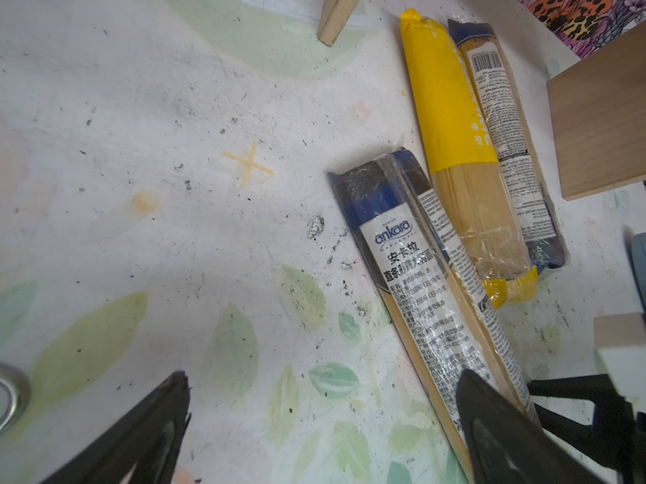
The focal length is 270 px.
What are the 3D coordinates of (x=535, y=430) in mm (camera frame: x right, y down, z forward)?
(53, 44, 69)

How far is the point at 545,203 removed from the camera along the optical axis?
0.282m

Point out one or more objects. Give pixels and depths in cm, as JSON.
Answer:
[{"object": "slim dark-ended bag", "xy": [512, 147], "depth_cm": 28.5}, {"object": "yellow-ended bag", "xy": [459, 125], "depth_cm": 24.6}]

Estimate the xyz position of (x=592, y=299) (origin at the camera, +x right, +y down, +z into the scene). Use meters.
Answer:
(0.354, 0.070, 0.356)

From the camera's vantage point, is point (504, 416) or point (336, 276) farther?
point (336, 276)

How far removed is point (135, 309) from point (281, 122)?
0.142 metres

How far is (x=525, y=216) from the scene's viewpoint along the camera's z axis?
10.89 inches

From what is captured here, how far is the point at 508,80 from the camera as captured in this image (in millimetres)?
297

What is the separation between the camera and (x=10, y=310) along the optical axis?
118 mm

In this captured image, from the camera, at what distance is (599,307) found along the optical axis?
1.186ft

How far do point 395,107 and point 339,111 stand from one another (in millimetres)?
68

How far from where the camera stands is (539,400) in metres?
0.266

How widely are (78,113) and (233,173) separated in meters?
0.081

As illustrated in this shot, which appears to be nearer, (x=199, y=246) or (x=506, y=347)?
(x=199, y=246)

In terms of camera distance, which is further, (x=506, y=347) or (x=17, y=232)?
(x=506, y=347)

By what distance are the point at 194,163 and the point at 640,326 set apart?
0.253 metres

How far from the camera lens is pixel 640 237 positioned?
0.429 meters

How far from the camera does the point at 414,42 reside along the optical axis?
25.5 centimetres
